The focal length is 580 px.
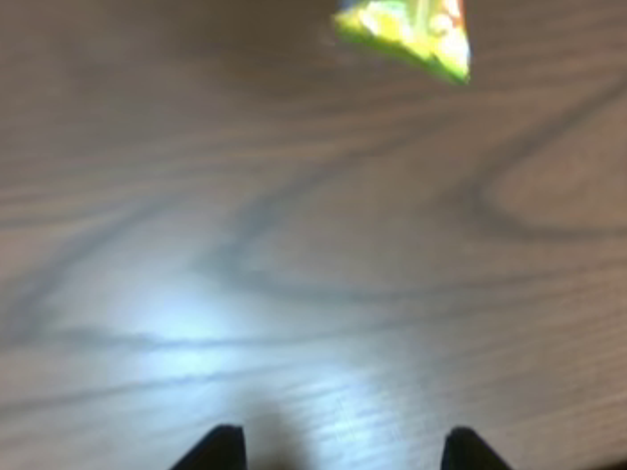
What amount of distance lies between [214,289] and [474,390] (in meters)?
0.136

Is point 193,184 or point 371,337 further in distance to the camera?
point 371,337

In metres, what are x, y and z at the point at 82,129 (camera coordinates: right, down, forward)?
(-0.092, -0.042, 0.237)

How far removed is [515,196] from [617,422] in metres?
0.139

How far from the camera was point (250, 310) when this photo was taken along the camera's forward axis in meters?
0.260

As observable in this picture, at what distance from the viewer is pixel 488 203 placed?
0.262 m

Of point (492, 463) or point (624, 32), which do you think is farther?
point (624, 32)

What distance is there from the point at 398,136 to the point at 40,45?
0.147m

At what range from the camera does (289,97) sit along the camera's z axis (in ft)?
0.798

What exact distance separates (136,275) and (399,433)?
0.147m

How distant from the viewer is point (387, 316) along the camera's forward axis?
0.879ft

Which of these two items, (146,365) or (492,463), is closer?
(492,463)

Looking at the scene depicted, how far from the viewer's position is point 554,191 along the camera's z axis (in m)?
0.265

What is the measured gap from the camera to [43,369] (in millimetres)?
255

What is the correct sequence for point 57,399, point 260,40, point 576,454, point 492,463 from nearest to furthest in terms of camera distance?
point 492,463, point 260,40, point 57,399, point 576,454

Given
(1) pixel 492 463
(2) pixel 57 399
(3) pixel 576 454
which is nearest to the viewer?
(1) pixel 492 463

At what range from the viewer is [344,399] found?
27.4cm

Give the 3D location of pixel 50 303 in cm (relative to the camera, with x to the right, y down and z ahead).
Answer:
(-11.1, 2.9, 25.0)

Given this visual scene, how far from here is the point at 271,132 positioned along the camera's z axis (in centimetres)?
24.5

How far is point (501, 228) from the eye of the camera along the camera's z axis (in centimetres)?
26.6

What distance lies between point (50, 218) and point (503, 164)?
19.6 centimetres

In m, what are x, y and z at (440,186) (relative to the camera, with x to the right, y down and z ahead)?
(0.057, -0.022, 0.258)

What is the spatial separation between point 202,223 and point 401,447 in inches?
5.80
